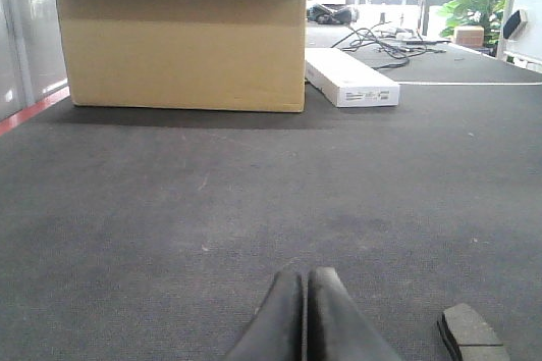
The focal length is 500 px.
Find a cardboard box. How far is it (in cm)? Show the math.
Pixel: (151, 41)
Edge pixels: (62, 38), (304, 46)
Apparent span = sqrt((304 - 62)**2 + (46 - 38)**2) = 242 px
Physical span ~ 44.8 cm
Depth = focal length * physical span / apparent span = 500 * 44.8 / 242 = 92.6 cm
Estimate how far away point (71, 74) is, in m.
0.972
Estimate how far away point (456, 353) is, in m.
0.359
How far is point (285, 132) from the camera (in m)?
0.895
